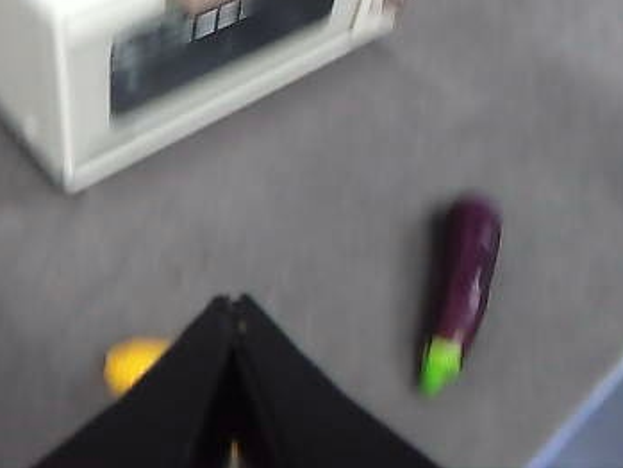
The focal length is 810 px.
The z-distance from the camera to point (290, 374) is 4.1 inches.
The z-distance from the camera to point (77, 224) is 23.5 inches.
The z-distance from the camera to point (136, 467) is 3.2 inches.
